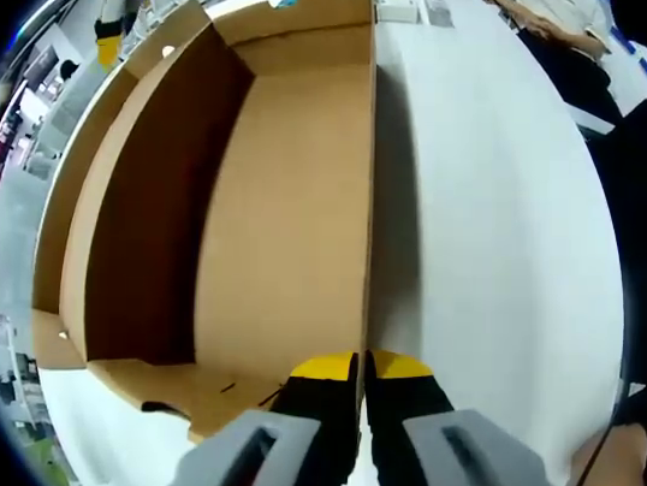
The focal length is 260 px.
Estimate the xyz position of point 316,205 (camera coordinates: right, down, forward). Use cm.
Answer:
(-0.5, -2.6, 17.6)

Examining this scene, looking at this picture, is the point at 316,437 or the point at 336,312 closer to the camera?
the point at 316,437

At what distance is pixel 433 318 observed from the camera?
14.3 centimetres

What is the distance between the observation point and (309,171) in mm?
184

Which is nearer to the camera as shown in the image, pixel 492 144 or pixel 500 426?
pixel 500 426

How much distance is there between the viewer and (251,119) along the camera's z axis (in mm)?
218

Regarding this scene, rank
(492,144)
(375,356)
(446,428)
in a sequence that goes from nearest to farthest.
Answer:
(446,428) → (375,356) → (492,144)

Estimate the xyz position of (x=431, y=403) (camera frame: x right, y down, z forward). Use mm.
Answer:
(31, 49, 60)

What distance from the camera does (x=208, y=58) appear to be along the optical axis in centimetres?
17.2

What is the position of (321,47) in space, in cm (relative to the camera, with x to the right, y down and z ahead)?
(-0.8, -18.6, 19.0)

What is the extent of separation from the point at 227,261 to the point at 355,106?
163 mm

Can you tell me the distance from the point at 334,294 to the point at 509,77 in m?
0.289

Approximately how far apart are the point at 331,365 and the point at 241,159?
0.598 feet

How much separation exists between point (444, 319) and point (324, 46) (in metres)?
0.253

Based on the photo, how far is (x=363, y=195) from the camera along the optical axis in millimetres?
172

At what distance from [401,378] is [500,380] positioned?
11.1 centimetres

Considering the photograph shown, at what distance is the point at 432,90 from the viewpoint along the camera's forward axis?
0.616 ft

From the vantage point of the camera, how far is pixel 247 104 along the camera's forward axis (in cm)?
22.9

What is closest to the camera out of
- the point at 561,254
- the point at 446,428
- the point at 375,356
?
the point at 446,428

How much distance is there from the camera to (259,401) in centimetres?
11.5

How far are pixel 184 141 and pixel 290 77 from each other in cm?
13.2

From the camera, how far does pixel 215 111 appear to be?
20.3 cm
